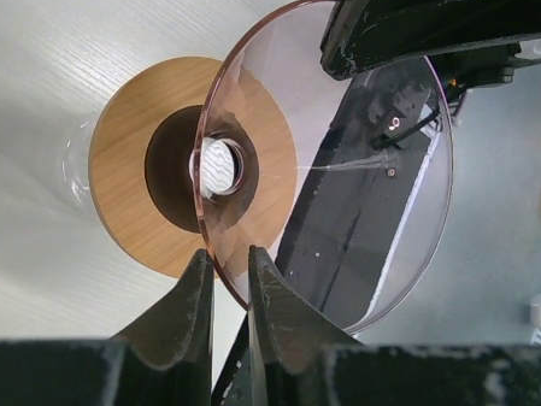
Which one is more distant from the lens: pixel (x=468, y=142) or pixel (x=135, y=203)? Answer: pixel (x=468, y=142)
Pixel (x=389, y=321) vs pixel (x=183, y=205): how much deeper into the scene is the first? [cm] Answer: 30.1 centimetres
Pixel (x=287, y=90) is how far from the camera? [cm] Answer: 19.2 centimetres
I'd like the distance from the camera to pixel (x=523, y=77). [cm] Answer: 69.0 centimetres
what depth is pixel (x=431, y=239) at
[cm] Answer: 19.5 centimetres
